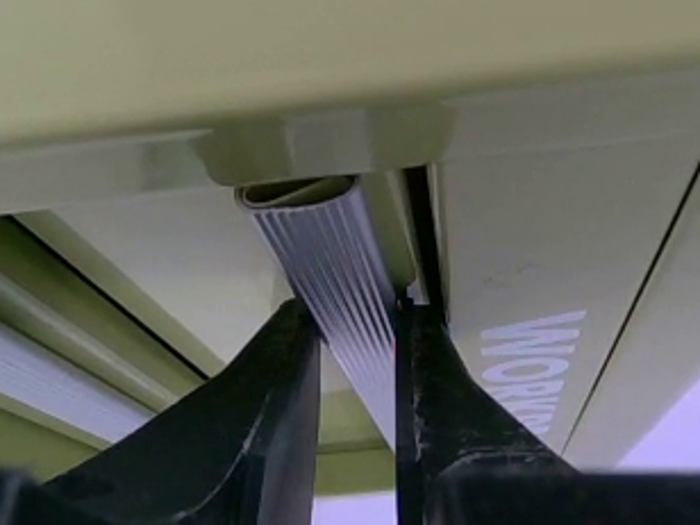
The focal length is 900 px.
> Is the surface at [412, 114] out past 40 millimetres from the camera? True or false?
True
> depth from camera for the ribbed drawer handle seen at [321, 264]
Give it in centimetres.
Approximately 12.5 centimetres
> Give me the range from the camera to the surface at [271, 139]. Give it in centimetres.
Approximately 8.9 centimetres
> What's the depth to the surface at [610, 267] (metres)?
Approximately 0.133 metres
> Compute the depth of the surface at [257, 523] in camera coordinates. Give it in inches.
Approximately 3.2 inches
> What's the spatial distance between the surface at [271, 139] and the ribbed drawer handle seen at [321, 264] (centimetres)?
Approximately 3.9 centimetres
